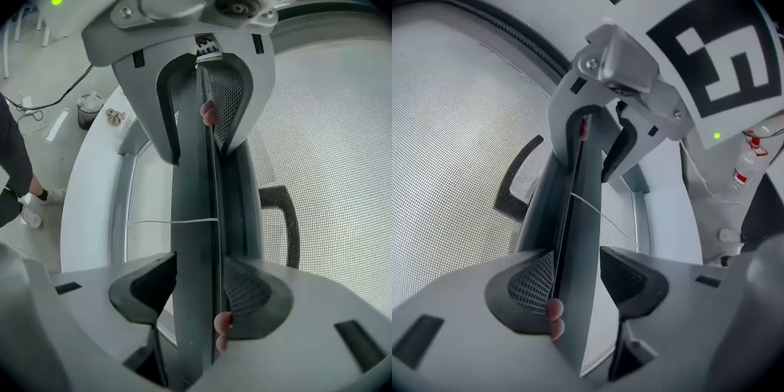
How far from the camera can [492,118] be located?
0.459ft

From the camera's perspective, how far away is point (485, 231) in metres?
0.108

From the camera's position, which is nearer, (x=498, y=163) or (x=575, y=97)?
(x=575, y=97)

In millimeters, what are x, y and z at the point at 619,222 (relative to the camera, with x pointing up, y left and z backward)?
(-129, -156, -553)

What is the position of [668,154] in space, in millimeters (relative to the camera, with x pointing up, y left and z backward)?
(222, -436, -549)

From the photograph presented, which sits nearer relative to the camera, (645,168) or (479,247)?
(479,247)

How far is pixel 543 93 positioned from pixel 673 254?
0.951 metres

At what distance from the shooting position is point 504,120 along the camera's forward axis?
159mm

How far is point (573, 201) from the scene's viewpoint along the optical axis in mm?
120

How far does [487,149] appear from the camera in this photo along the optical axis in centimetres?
12.9

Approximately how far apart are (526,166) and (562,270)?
170 millimetres

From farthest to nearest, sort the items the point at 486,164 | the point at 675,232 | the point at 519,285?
the point at 675,232
the point at 486,164
the point at 519,285

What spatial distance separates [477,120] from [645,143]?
0.242 metres

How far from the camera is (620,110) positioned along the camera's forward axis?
0.080m

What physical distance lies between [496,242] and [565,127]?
0.514ft

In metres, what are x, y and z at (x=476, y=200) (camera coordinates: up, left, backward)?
(-0.006, 0.140, -0.108)

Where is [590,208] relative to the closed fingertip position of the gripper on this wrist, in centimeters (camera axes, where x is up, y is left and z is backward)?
(3.7, -0.7, -2.5)

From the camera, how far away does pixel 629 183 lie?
0.776m

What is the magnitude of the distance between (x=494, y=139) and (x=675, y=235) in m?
0.870

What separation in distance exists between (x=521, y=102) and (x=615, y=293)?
361mm

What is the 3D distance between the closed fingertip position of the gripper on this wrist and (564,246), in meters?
0.020

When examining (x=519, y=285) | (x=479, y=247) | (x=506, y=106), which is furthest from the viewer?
(x=506, y=106)

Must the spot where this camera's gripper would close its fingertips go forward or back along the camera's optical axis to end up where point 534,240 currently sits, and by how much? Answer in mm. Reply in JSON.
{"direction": "back", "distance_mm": 26}

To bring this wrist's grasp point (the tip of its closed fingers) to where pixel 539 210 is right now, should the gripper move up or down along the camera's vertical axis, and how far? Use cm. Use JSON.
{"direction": "up", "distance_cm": 3.9}

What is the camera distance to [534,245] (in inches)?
3.27

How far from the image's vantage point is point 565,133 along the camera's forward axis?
9.7 centimetres

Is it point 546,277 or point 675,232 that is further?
point 675,232
